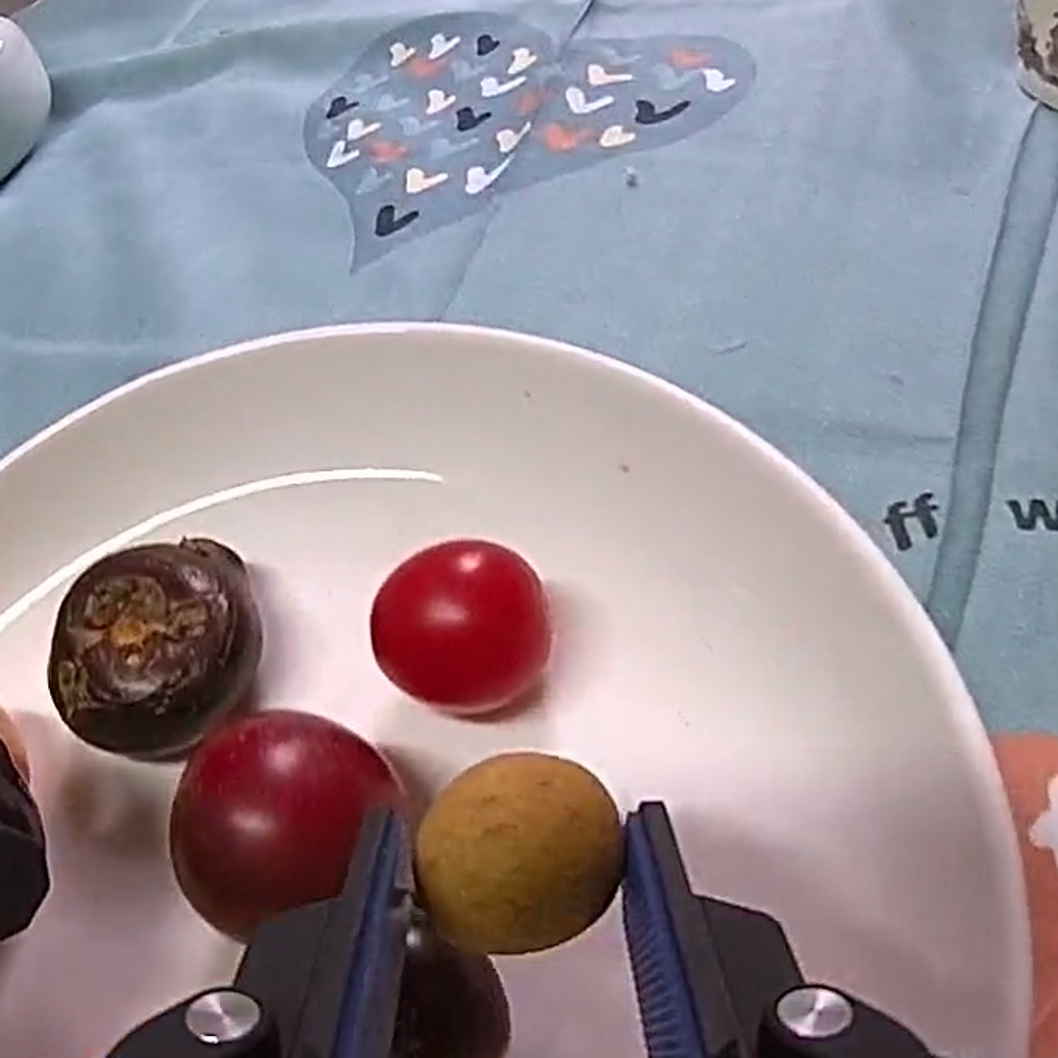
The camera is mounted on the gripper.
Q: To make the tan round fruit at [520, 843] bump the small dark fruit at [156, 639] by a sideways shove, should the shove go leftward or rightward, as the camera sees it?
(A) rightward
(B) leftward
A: (B) leftward
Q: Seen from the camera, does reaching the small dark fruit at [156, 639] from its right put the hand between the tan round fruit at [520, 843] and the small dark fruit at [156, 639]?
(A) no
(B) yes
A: (B) yes
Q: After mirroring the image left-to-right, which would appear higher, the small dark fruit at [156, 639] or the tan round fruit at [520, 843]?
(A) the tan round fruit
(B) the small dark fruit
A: (B) the small dark fruit
